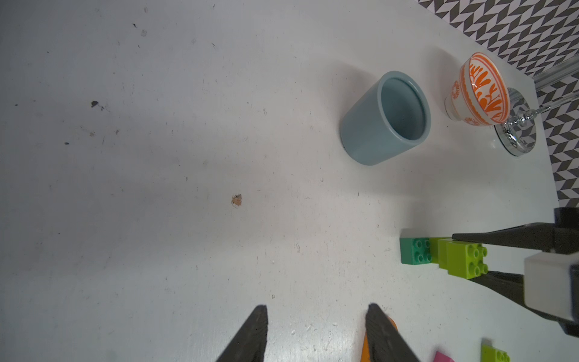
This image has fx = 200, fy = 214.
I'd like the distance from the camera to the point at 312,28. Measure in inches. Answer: Roughly 10.9 in.
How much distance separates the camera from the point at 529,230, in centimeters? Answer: Roughly 18.4 cm.
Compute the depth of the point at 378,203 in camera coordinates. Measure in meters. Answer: Roughly 0.271 m.
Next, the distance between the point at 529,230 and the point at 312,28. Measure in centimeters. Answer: Roughly 32.6 cm.
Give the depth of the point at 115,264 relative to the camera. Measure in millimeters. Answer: Roughly 155 mm.
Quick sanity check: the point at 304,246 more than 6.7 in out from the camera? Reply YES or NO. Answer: YES.
